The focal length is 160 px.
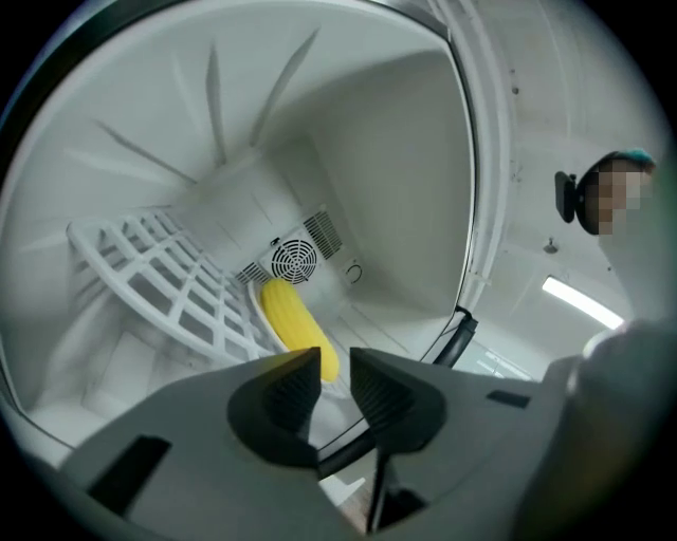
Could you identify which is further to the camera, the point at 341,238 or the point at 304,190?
the point at 341,238

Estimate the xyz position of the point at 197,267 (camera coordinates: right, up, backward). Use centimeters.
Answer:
(-14.0, 0.3, -12.7)

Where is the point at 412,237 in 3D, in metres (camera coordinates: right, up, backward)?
(0.102, 0.048, -0.210)

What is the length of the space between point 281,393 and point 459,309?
326mm

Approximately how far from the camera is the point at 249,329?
0.442ft

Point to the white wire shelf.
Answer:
(160, 276)

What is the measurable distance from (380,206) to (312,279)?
0.180 m

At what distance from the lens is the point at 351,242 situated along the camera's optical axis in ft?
1.062

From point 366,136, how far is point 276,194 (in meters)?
0.145

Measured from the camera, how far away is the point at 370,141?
0.144 m

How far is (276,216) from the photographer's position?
0.740ft

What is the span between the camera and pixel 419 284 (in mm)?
270

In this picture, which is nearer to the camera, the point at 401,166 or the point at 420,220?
the point at 401,166

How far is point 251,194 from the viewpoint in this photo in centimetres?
19.3

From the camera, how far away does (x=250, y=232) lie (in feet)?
0.699

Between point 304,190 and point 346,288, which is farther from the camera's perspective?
point 346,288

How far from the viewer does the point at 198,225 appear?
0.548 feet

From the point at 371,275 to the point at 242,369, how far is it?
351 millimetres
